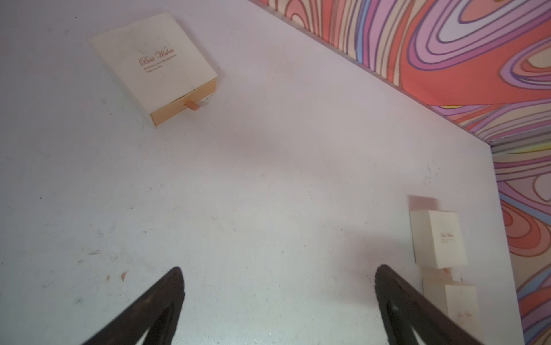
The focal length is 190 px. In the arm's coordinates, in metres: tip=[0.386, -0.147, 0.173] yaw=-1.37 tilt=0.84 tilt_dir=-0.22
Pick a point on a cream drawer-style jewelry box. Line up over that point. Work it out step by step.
Cream drawer-style jewelry box: pixel (157, 65)
Spot straight below the gripper: (222, 249)
Error right in the image ≈ -0.090 m
Error up in the image ≈ 0.183 m
Image right, in the arm's axes = (cos(yaw), sin(yaw)) = (cos(-1.37), sin(-1.37)) = (0.199, -0.980)
Image up, in the arm's axes = (-sin(yaw), cos(yaw)) = (0.980, 0.199)
Move = error right × image right + error up × image up = -0.090 × (0.199, -0.980) + 0.183 × (0.980, 0.199) = (0.161, 0.125) m
New position = tip + move = (0.386, -0.147) + (0.161, 0.125) = (0.547, -0.022) m
Length of the move = √(0.161² + 0.125²) = 0.204 m
Lined up before the move (within 0.02 m)? 0.204 ≥ 0.02, so no
